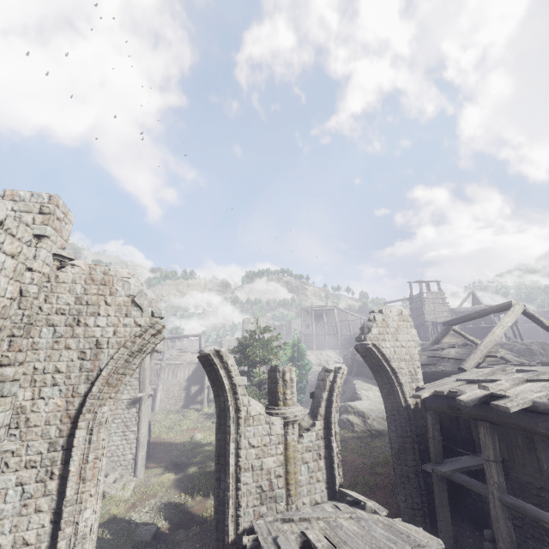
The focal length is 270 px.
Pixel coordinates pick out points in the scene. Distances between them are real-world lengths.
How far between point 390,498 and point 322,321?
44.7 metres

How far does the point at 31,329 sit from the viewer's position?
711cm

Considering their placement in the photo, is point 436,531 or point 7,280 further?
point 436,531

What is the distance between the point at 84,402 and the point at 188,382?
93.9ft

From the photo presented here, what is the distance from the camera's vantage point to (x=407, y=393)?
39.2 ft

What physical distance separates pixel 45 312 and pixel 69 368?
1.62 metres

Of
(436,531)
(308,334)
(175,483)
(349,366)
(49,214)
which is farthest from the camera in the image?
(308,334)

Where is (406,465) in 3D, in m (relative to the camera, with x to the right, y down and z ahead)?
(5.26, 7.63, 10.97)

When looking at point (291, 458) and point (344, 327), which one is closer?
point (291, 458)

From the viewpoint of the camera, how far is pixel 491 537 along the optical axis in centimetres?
802

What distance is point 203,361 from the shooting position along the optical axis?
28.7 feet

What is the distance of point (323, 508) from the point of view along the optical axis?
7234 mm

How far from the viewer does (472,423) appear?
36.2ft

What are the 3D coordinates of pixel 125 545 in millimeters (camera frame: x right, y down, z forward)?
(-5185, 9458, 9562)

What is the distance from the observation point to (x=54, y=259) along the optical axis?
7.91 m

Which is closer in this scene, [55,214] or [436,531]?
[55,214]

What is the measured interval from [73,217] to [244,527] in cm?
1068

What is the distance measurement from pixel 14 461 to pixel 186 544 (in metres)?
7.55

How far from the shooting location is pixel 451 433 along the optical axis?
1207 cm

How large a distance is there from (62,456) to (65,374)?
75.4 inches

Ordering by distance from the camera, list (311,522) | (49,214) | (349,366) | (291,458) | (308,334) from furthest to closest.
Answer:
(308,334)
(349,366)
(291,458)
(49,214)
(311,522)

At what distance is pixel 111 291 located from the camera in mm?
8086

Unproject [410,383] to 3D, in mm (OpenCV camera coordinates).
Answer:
(6033, 4815, 12180)
